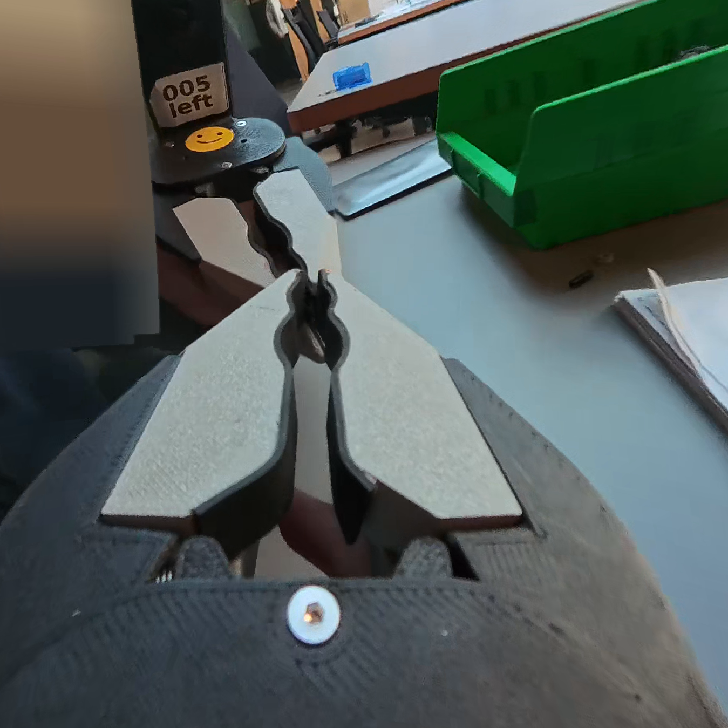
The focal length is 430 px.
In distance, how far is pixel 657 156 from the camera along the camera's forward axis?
0.283m

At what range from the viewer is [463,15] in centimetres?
107.5

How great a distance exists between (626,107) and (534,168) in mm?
55

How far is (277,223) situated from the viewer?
0.175 metres

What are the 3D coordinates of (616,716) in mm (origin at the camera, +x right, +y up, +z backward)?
(24, -34, -50)

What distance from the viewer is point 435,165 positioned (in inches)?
19.01

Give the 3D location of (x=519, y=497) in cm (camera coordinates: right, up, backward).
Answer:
(2.3, -2.0, -7.4)

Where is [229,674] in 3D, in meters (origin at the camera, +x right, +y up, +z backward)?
(-0.015, -0.032, -0.048)

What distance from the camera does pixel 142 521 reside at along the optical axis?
0.207ft

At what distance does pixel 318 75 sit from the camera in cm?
94.2

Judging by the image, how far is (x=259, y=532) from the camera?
0.244 ft

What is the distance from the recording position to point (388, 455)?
0.253 feet

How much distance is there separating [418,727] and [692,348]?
0.227 meters

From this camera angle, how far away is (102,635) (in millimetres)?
48
